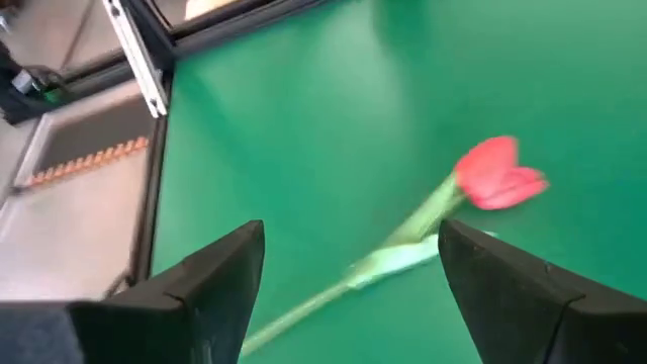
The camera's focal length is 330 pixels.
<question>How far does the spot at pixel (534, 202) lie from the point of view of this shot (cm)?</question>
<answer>23.3 centimetres</answer>
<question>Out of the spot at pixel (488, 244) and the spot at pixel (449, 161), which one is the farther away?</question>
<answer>The spot at pixel (449, 161)</answer>
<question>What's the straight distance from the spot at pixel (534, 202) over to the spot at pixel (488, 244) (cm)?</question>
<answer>18.7 centimetres</answer>
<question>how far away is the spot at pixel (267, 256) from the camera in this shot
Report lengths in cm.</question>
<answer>27.0 centimetres</answer>
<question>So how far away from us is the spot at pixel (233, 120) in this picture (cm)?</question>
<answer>37.4 centimetres</answer>
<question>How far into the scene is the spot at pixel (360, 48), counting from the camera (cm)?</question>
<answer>37.9 centimetres</answer>
